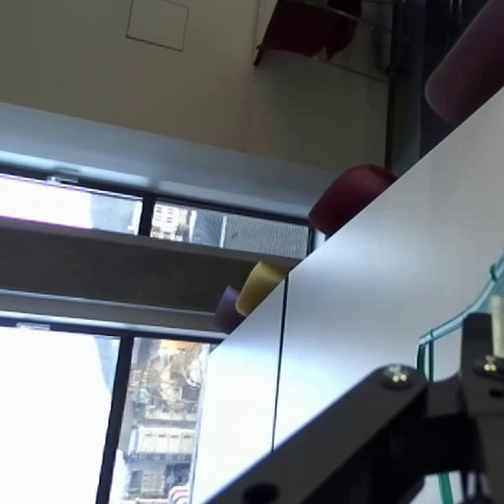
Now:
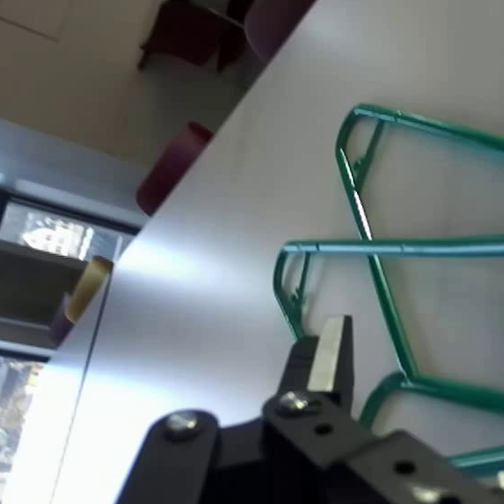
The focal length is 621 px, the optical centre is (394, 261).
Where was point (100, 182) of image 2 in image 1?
[232, 175]
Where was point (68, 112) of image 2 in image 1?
[201, 117]
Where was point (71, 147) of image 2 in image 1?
[207, 149]
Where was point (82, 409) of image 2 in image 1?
[287, 399]
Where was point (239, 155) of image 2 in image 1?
[438, 209]
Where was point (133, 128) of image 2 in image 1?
[257, 123]
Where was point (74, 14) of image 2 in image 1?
[192, 23]
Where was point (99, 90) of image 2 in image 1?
[223, 92]
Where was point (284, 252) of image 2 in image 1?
out of view
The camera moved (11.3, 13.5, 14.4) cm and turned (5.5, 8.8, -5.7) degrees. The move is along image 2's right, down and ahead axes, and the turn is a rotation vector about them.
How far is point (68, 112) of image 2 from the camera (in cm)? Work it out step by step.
Match in image 1: (201, 117)
Lens distortion: small
Corrected for the turn = (201, 117) rotated by (-5.5, -8.8, 5.7) degrees = (109, 148)
Parallax in x = 109 - 68 = 41 px
Pixels from centre = 109 - 394 = -285 px
Depth = (focal length × move right - pixels from centre × move ahead) / parallax = (621 × 11.3 - (-285) × 14.4) / 41 = (7017.3 - (-4104)) / 41 = 11121.3 / 41 = 271.3 cm
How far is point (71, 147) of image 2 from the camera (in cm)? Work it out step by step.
Match in image 1: (207, 149)
Lens distortion: small
Corrected for the turn = (207, 149) rotated by (-5.5, -8.8, 5.7) degrees = (111, 181)
Parallax in x = 111 - 71 = 40 px
Pixels from centre = 111 - 394 = -283 px
Depth = (focal length × move right - pixels from centre × move ahead) / parallax = (621 × 11.3 - (-283) × 14.4) / 40 = (7017.3 - (-4075.2)) / 40 = 11092.5 / 40 = 277.3 cm
